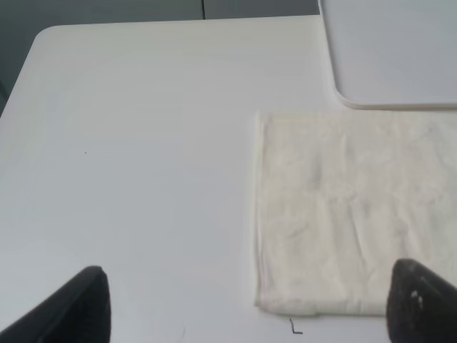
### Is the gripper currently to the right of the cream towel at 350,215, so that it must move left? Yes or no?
no

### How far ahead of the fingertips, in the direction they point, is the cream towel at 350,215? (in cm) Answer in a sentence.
The fingertips would draw level with the cream towel at 350,215 after a forward move of 25 centimeters.

